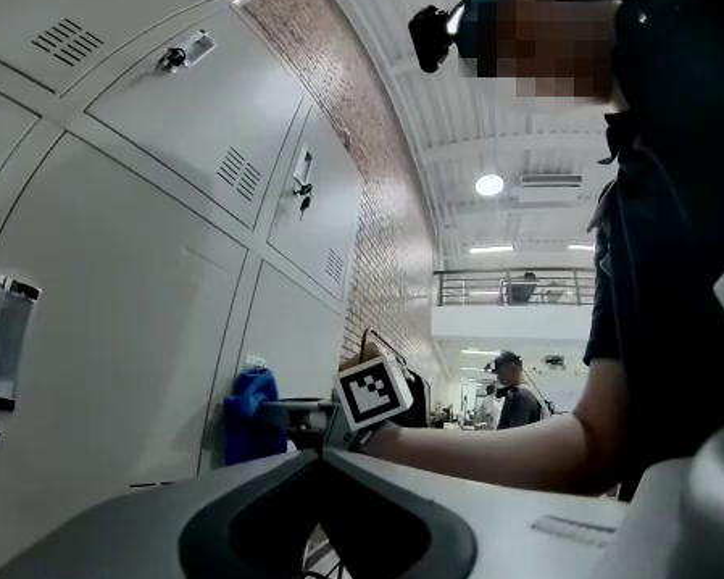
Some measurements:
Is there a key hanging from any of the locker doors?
Yes, a key is hanging from a locker door lock.
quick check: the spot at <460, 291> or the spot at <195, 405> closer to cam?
the spot at <195, 405>
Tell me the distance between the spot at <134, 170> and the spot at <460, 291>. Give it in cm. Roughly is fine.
approx. 593cm
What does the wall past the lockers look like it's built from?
It looks like it's made of brick.
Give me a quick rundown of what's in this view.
A row of pale grey lockers fills the left side, next to a brick wall. A person in dark clothing with a blurred face stands on the right with an arm reaching across, near a cube with a black-and-white marker. Behind them is a bright hall with a railed upper level and more people, and dark gripper jaws show at the bottom.
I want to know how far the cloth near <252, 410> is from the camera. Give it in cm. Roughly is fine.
approx. 24cm
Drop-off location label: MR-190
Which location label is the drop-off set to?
MR-190
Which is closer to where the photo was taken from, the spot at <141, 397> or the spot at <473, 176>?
the spot at <141, 397>
